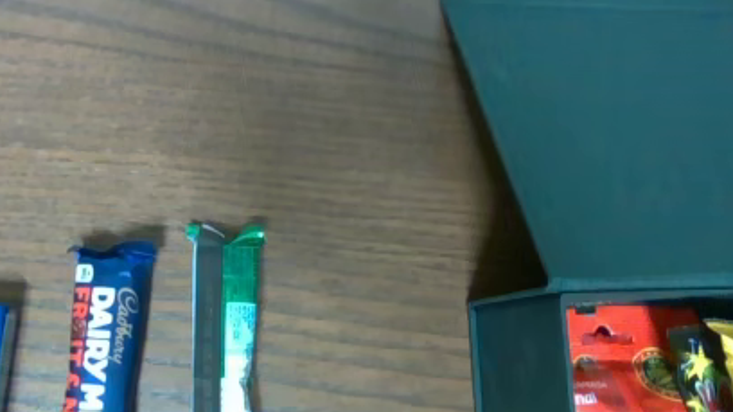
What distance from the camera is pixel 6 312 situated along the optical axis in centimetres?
23.2

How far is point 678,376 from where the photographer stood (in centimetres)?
27.4

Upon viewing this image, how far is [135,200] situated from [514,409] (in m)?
0.197

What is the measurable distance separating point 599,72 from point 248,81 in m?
0.177

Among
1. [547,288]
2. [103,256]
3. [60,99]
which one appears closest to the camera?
[547,288]

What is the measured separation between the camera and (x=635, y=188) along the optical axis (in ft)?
0.858

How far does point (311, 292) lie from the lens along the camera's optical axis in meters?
0.282

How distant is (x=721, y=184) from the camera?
10.73 inches

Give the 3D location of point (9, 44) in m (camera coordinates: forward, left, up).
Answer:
(0.275, 0.177, 0.081)

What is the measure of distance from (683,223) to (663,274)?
1.24 inches

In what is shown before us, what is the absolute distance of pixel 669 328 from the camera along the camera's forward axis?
28.9cm

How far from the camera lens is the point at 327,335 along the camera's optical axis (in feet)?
0.917

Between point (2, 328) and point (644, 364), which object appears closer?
point (2, 328)

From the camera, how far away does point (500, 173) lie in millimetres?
318

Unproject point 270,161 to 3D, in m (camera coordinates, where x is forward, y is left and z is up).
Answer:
(0.292, 0.049, 0.022)

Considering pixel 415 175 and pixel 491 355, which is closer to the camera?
pixel 491 355

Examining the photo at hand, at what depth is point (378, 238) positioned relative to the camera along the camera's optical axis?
296mm

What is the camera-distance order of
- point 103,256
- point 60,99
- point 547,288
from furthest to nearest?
point 60,99 → point 103,256 → point 547,288

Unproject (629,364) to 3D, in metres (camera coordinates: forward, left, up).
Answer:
(0.278, -0.120, -0.073)

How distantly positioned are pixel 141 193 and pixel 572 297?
0.196 meters

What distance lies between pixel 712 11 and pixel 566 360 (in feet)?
0.861

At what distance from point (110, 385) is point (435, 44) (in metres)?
0.237
